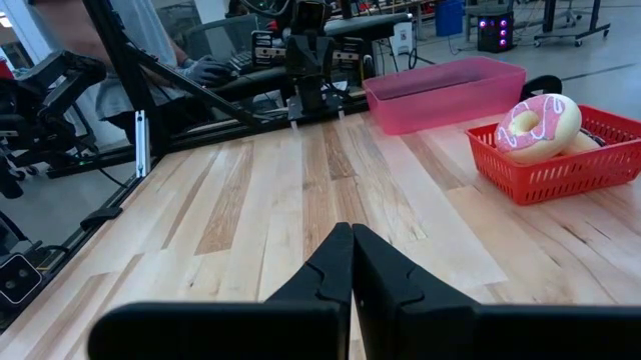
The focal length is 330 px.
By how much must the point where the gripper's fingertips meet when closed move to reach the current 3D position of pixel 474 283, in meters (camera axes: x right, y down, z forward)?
(0.120, 0.068, 0.166)

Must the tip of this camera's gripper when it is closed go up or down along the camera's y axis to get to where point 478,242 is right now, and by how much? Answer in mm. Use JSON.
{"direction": "down", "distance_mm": 40}

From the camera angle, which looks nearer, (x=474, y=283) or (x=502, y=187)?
(x=474, y=283)

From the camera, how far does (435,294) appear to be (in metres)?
0.06

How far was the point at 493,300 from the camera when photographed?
25.8 centimetres

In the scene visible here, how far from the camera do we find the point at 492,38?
16.070 feet

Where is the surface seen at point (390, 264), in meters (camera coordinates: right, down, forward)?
(0.016, 0.019, 0.074)

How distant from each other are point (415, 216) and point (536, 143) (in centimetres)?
14.2

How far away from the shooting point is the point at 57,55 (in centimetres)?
79.4

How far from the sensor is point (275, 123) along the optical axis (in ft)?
2.42

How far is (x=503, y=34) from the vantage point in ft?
15.69

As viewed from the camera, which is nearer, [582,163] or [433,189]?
[582,163]

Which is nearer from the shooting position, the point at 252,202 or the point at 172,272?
the point at 172,272

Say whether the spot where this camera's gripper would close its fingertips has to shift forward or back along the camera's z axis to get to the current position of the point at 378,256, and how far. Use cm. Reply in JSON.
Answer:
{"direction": "back", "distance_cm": 3.0}

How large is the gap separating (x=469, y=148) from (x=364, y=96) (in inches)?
13.48

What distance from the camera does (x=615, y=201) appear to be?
32.6 centimetres

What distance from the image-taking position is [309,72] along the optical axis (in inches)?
19.54

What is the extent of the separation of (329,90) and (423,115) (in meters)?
0.27

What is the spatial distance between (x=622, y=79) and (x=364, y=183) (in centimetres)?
364.7

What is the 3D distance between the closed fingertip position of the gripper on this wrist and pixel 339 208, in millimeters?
307

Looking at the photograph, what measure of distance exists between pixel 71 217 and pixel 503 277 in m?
0.66

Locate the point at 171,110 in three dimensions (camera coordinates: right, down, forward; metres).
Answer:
(-0.375, -0.181, 0.814)

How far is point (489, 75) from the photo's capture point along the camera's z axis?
65.6 centimetres

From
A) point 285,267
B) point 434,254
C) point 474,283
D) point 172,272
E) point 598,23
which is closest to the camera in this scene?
point 474,283

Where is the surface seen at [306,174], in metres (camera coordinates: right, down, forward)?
(-0.022, -0.013, 0.516)

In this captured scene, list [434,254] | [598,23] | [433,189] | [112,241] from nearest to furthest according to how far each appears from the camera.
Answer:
[434,254], [433,189], [112,241], [598,23]

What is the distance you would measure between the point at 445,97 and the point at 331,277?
0.55 meters
